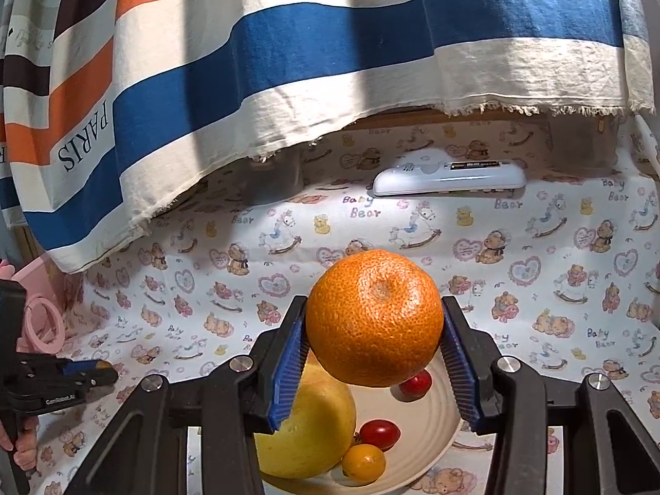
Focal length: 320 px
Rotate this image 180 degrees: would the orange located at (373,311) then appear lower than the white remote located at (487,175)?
No
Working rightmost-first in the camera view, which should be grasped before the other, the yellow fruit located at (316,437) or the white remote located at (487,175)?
The white remote
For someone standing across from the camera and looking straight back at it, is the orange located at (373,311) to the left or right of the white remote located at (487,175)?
Right
